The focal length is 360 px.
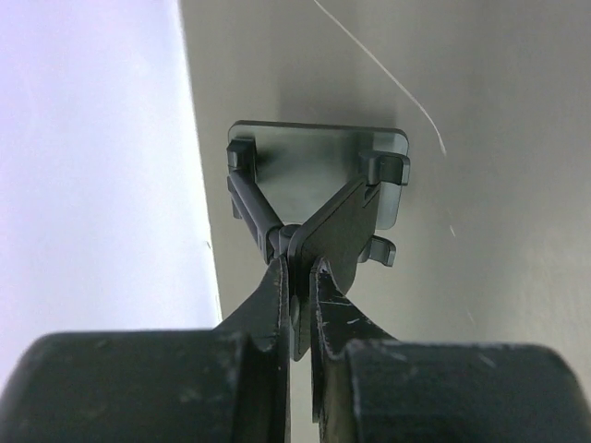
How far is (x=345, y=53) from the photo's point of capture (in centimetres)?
26.1

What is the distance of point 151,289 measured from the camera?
404 millimetres

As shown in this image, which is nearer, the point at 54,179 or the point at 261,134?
the point at 261,134

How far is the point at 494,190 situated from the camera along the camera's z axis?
0.236 m

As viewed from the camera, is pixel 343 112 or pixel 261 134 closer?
pixel 261 134

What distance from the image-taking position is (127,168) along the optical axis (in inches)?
14.28

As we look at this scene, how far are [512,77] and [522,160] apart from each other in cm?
5.0

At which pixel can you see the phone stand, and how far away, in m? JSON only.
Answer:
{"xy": [319, 173], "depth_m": 0.226}

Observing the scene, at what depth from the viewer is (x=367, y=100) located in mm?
263

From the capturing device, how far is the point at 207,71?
0.332 m

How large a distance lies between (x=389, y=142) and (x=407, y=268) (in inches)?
4.35

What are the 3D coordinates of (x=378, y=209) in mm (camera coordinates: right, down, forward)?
(48, -8, 221)

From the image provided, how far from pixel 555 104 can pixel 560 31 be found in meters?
0.038

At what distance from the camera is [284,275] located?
0.398ft

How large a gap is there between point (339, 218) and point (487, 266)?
15.2cm

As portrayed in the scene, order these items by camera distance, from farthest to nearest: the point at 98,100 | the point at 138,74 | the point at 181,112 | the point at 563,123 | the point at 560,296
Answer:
the point at 181,112 → the point at 138,74 → the point at 98,100 → the point at 560,296 → the point at 563,123

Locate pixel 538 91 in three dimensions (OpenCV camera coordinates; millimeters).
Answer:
(139, -76, 208)

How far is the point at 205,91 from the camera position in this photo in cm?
34.0
